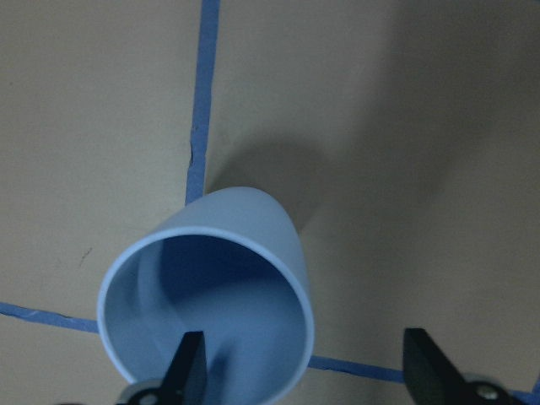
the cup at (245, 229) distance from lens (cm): 14.5
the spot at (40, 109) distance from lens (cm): 22.8
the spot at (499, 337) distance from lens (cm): 24.7
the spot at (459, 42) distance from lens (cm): 20.2
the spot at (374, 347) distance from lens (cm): 25.6
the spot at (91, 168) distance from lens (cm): 23.6
